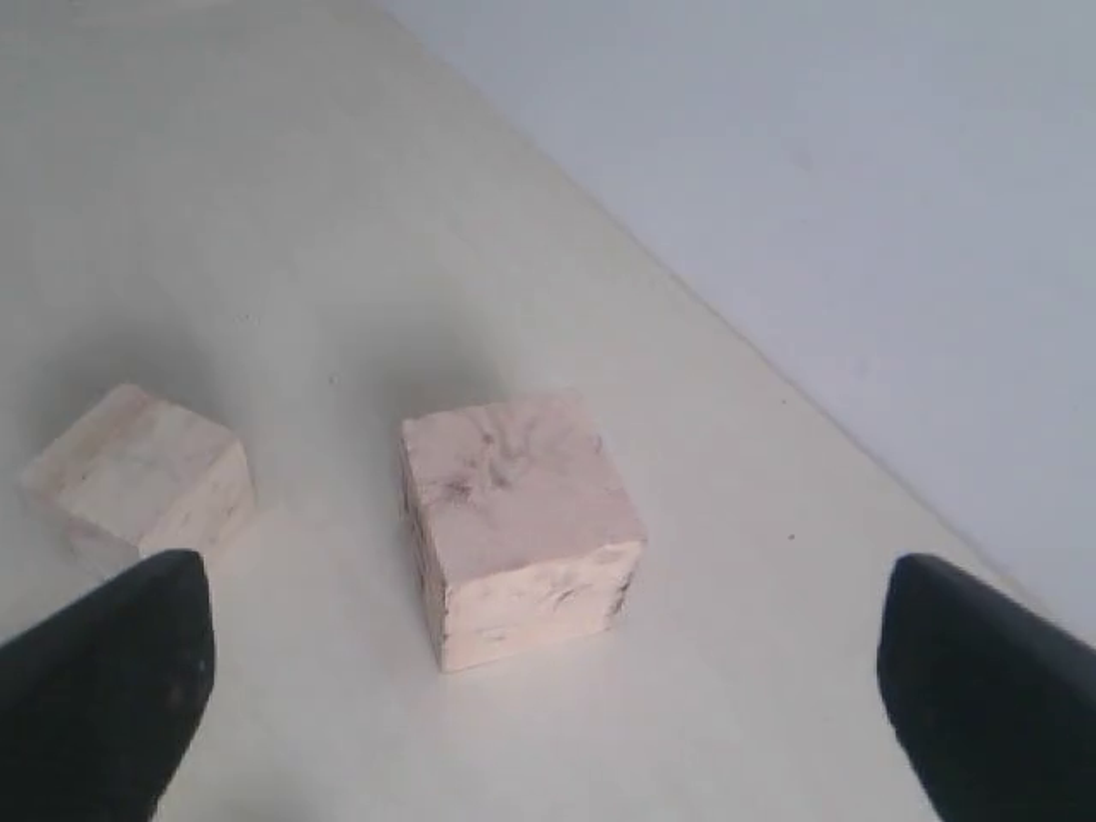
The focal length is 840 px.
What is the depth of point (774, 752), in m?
0.348
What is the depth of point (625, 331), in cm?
50.3
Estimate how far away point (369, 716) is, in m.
0.342
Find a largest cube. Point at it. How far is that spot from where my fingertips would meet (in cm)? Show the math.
Where the fingertips would meet: pixel (541, 602), depth ≈ 12.0 cm
Largest cube: pixel (516, 499), depth ≈ 31.9 cm
Forward = object depth − fingertip depth = 31.9 − 12.0 = 19.9 cm
Right of the fingertips ≈ -1.1 cm
Down from the fingertips ≈ 1.4 cm
Straight-line distance = √(forward² + right² + down²) = √(19.9² + (-1.1)² + 1.4²) = 20.0 cm
